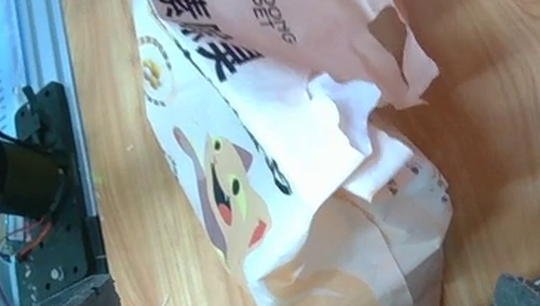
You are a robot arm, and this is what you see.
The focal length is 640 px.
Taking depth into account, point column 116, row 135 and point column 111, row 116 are 2.0 cm apart.
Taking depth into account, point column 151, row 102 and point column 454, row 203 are 18.2 cm apart.
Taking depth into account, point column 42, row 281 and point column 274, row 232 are 39.1 cm apart.
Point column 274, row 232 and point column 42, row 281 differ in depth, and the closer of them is point column 274, row 232.
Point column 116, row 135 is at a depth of 56.9 cm.
